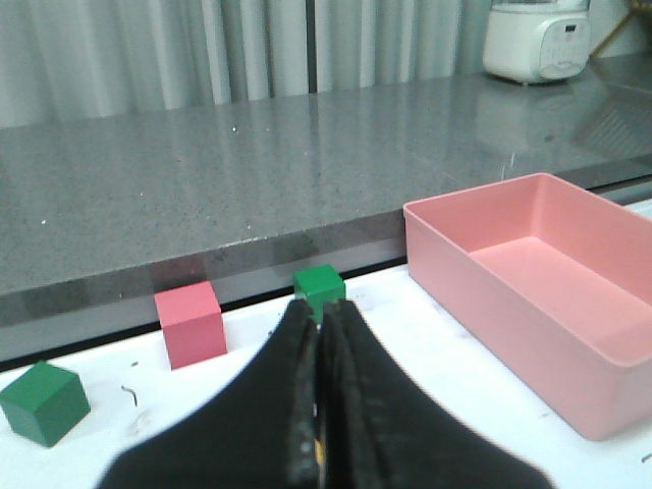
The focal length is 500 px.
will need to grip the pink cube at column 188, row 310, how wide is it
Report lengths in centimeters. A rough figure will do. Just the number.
6
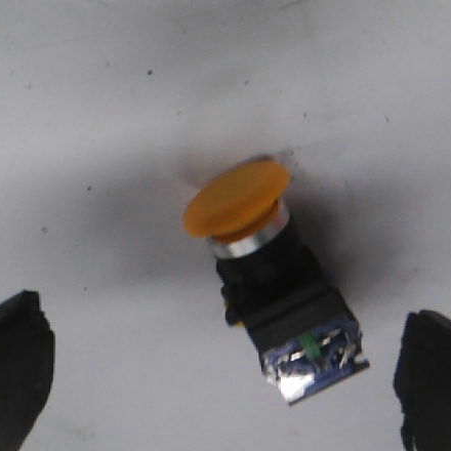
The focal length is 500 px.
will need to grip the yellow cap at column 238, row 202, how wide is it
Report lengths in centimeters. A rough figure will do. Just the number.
4
